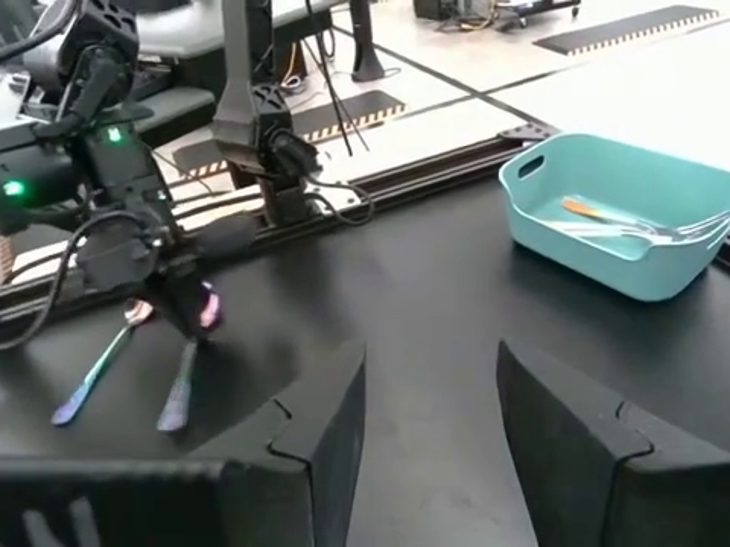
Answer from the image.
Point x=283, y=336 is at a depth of 47.9 cm.
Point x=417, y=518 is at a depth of 32.1 cm.
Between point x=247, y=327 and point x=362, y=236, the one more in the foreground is point x=247, y=327.
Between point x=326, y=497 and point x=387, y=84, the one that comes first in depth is point x=326, y=497.
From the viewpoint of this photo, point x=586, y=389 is 7.7 cm away.
